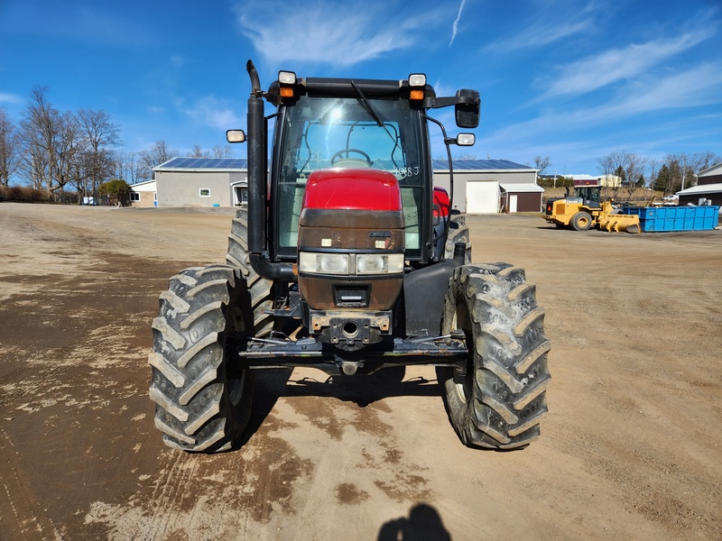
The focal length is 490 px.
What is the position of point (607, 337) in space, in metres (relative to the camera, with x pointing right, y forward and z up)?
(3.07, 6.07, -0.84)

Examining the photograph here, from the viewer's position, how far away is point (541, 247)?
1756 centimetres

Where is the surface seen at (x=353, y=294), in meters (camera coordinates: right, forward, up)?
(-0.05, 2.93, -0.14)

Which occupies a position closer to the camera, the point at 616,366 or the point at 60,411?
the point at 60,411

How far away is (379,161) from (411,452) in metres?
2.23

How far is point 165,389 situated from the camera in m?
2.92

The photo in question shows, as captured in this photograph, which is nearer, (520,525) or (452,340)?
(520,525)

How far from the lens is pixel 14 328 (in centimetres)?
605

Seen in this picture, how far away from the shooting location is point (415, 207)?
390cm

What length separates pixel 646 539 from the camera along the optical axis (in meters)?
2.51

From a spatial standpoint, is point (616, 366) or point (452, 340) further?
point (616, 366)

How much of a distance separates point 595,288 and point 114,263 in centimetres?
1064

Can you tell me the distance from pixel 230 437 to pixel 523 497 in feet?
6.07

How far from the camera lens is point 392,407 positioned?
4.08m

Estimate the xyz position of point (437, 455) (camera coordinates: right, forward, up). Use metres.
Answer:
(0.52, 3.31, -1.26)

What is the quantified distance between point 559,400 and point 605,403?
0.37m

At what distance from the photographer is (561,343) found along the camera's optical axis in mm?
5828

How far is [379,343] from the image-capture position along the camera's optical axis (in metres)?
3.12

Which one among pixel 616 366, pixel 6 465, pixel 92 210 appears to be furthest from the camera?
pixel 92 210

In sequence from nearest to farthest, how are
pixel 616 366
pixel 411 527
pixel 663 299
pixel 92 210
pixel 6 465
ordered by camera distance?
pixel 411 527
pixel 6 465
pixel 616 366
pixel 663 299
pixel 92 210

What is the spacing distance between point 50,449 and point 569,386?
4184mm

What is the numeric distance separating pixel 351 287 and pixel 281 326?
2340 millimetres

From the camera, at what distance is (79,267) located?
428 inches
